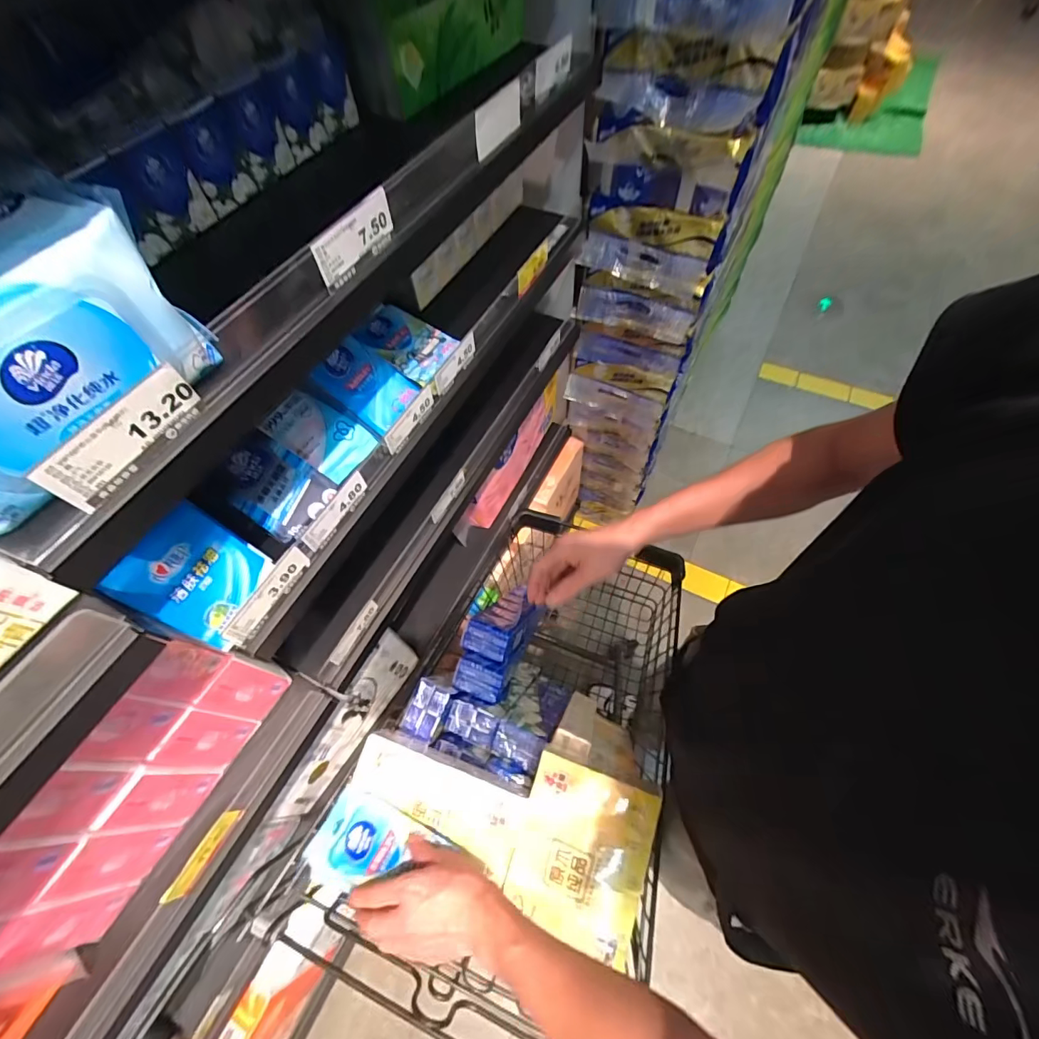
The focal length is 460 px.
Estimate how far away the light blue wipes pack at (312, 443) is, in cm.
51.7
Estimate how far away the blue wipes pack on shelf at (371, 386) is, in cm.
53.0
